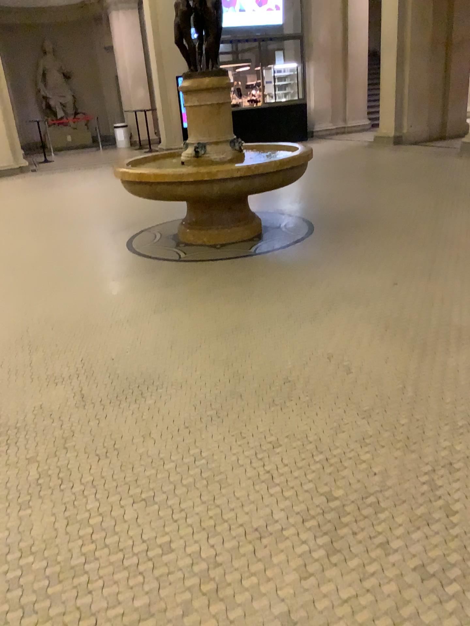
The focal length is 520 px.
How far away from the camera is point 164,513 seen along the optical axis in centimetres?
184

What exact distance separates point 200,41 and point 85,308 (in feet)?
9.09

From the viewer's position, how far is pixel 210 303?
12.0 feet

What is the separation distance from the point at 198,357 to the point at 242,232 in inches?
82.7

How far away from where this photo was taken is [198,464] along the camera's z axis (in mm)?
2072

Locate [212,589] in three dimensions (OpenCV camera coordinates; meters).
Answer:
(-0.06, 0.84, 1.54)

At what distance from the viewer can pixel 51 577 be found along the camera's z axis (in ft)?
5.34

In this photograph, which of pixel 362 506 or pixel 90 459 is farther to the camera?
pixel 90 459

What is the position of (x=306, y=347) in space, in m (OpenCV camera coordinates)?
(0.40, 0.23, 2.92)

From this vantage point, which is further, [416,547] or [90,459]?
[90,459]

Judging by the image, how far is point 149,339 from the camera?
10.5ft

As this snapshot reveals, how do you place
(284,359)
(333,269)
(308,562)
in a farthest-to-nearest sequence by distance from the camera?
(333,269)
(284,359)
(308,562)

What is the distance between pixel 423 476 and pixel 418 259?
256cm

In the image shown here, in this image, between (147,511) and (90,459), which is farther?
(90,459)

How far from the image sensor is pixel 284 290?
12.3 feet

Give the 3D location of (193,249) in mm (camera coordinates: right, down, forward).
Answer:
(-358, -502, 4602)

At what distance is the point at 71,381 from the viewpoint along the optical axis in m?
2.80

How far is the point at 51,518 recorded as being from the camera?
186 centimetres

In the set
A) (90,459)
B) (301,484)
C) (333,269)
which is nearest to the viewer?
(301,484)

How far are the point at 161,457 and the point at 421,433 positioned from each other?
1072 millimetres

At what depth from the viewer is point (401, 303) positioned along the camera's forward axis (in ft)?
11.0

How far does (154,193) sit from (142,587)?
3.50m

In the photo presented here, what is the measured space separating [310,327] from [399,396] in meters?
0.85
